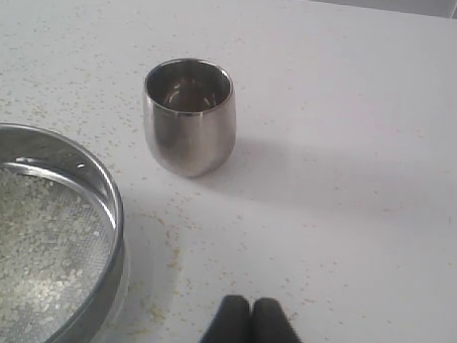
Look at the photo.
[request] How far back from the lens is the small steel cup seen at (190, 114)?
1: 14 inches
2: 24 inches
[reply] 1
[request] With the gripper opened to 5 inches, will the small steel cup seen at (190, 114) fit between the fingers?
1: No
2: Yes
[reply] 2
